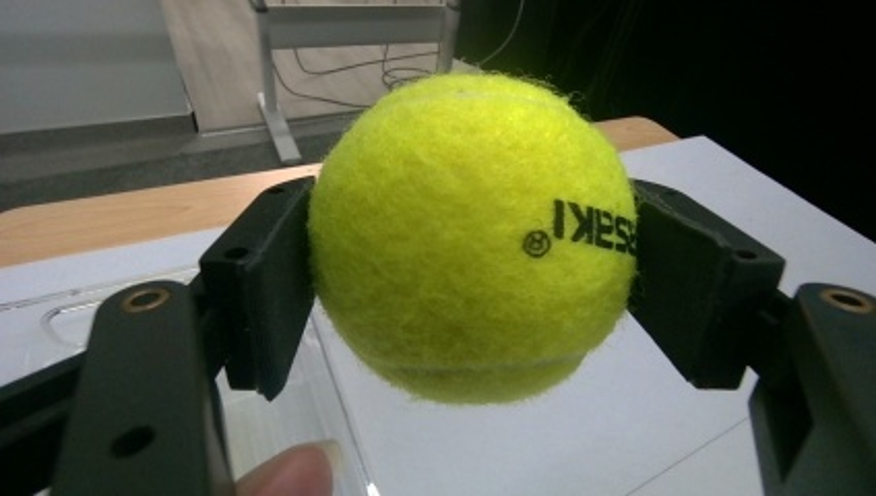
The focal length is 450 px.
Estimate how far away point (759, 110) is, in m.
1.160
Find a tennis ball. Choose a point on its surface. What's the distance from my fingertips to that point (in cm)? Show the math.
Where the fingertips would meet: at (457, 228), depth ≈ 10.8 cm
Tennis ball: at (472, 222), depth ≈ 7.7 cm
Forward = object depth - fingertip depth = 7.7 - 10.8 = -3.1 cm
Right of the fingertips ≈ 0.1 cm
Down from the fingertips ≈ 0.0 cm
Total distance = sqrt(forward^2 + right^2 + down^2) = sqrt((-3.1)^2 + 0.1^2 + 0.0^2) = 3.1 cm
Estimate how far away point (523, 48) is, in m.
1.904
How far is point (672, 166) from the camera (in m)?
0.557
